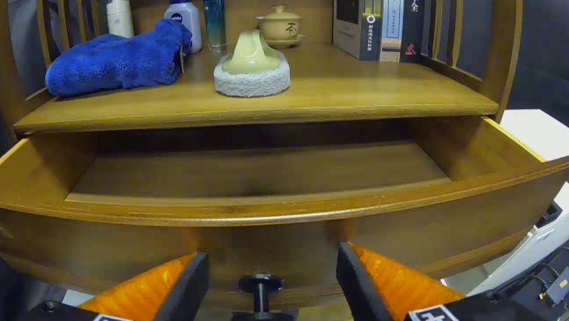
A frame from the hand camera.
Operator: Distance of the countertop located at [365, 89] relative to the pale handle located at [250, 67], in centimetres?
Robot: approx 11.3 cm
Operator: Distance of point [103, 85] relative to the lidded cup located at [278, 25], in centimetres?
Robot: approx 28.0 cm
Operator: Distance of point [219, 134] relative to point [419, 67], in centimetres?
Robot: approx 30.3 cm
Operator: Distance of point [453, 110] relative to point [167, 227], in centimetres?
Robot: approx 25.8 cm
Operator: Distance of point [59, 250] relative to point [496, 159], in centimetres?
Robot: approx 36.9 cm
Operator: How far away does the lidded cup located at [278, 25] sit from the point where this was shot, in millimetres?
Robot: The camera is 401 mm from the lidded cup located at [278, 25].
